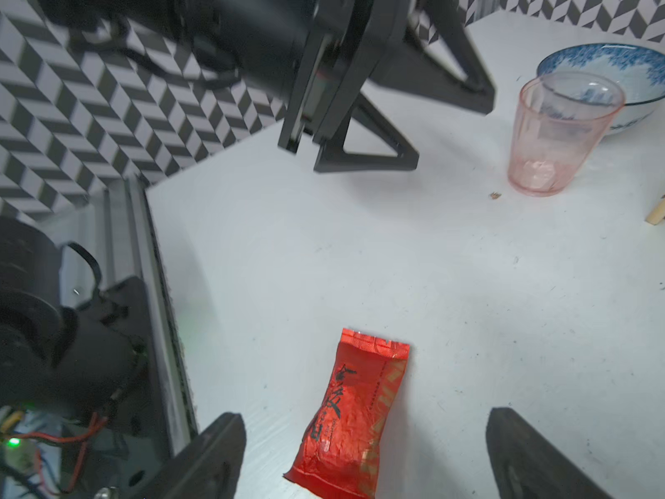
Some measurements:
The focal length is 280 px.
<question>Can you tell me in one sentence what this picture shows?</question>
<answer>A robot's workspace seen from a gripper camera, with a shiny red packet, a clear pinkish cup and a blue-and-white bowl on a white table, and a dark robot gripper reaching in from the top.</answer>
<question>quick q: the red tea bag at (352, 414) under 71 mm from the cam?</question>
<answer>no</answer>
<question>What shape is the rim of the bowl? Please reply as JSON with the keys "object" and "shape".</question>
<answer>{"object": "bowl rim", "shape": "round"}</answer>
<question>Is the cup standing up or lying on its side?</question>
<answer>The cup is standing upright.</answer>
